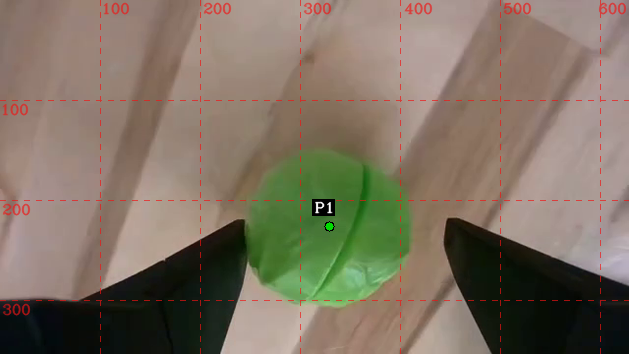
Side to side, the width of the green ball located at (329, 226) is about 0.052 m.
